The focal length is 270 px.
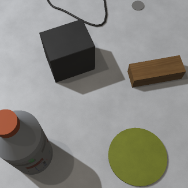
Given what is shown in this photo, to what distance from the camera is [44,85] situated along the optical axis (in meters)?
0.495

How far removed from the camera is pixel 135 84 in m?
0.485

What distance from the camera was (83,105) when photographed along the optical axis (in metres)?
0.479

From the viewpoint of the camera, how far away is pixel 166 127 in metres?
0.463

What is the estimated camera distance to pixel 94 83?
1.630 feet

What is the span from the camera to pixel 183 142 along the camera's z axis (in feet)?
1.483

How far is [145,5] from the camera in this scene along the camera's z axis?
574 mm
